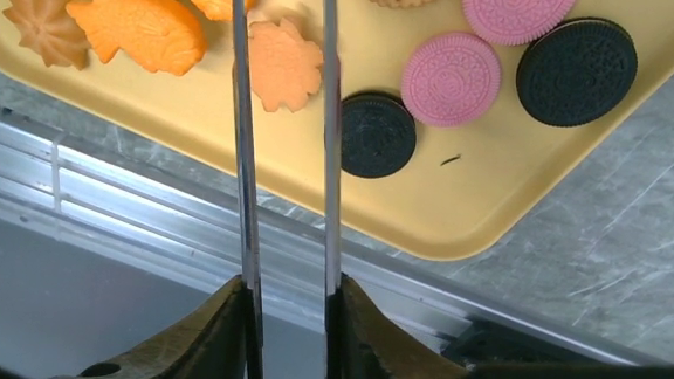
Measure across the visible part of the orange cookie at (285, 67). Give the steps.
Real span ~ 3.9 cm
Edges: (285, 19), (285, 104)
Span in pixels = 104 - 19 = 85 px
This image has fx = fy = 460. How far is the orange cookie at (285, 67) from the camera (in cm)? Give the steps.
Depth = focal length * real span / span in pixels = 460 * 3.9 / 85 = 21.1 cm
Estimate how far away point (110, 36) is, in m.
0.20
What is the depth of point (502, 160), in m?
0.24
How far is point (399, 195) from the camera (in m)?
0.27
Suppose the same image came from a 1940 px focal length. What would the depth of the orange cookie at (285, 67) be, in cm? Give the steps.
Depth = focal length * real span / span in pixels = 1940 * 3.9 / 85 = 89.0 cm
